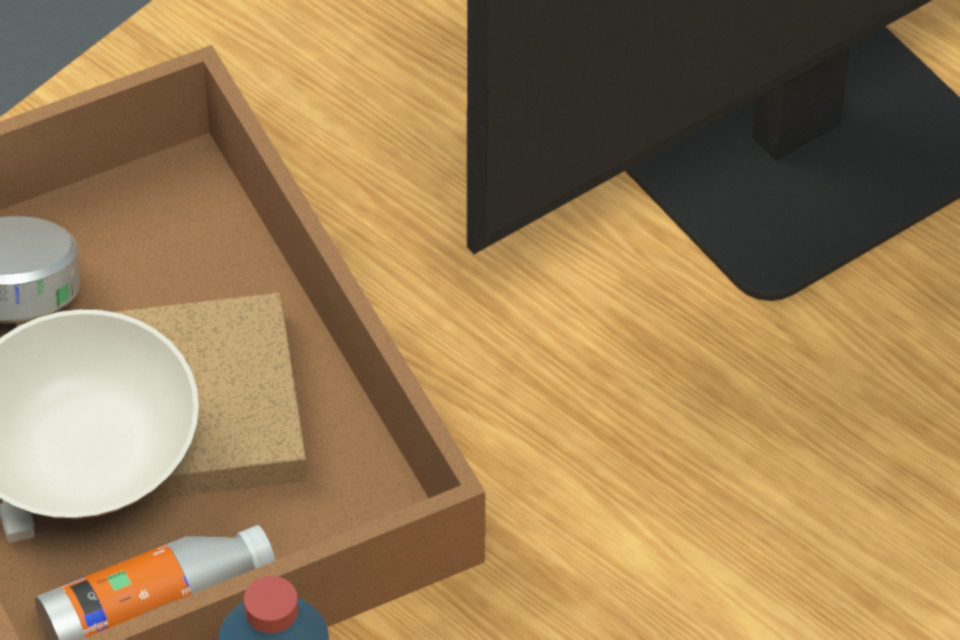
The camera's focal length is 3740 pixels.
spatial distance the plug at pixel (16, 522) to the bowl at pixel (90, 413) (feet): 0.3
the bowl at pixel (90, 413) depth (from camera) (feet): 7.6
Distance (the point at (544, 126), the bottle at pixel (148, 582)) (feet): 1.2
